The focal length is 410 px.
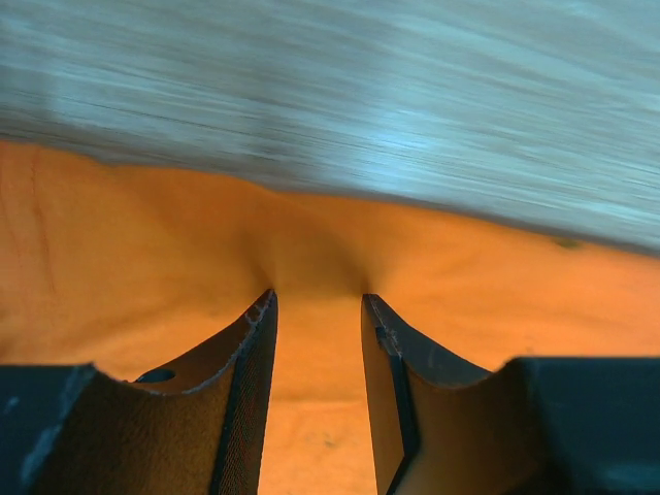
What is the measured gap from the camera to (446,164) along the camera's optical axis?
141 millimetres

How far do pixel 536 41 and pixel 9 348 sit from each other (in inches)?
7.92

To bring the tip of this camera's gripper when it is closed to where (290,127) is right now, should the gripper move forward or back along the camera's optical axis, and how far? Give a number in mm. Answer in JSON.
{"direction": "back", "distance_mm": 26}

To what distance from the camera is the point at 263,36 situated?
0.109m

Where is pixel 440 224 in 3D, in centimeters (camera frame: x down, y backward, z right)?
(-1.0, -15.2, 4.1)

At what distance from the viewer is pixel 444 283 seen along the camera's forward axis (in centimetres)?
16.6

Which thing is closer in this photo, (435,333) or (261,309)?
(261,309)

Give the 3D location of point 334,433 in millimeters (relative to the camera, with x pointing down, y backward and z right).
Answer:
(95, -208, 2)

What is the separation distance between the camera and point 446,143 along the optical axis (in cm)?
13.7

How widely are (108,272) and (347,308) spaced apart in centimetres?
8.7

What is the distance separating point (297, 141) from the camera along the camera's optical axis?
12.6cm

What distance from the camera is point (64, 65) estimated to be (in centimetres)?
10.2

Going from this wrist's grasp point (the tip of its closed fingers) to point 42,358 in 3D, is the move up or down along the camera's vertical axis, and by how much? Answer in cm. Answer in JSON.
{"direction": "down", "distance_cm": 2.0}

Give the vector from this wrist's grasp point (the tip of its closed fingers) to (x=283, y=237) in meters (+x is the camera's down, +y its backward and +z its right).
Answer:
(-0.022, 0.010, -0.013)

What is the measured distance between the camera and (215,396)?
62 mm

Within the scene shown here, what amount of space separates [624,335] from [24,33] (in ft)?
0.929

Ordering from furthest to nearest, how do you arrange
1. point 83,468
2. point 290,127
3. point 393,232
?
point 393,232 → point 290,127 → point 83,468

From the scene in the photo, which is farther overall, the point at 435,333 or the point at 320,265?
the point at 435,333

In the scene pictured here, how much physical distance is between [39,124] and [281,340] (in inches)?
4.25

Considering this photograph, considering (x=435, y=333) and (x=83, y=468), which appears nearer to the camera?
(x=83, y=468)

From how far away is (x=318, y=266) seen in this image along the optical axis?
150 millimetres

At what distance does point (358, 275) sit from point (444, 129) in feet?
0.199

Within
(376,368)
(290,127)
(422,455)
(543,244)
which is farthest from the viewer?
(543,244)

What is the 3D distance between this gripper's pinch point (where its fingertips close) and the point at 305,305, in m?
0.012

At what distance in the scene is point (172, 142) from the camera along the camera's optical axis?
0.388ft

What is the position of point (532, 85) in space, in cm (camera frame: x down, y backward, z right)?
(-5.4, -13.3, 6.7)

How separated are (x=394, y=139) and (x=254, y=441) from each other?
3.85 inches
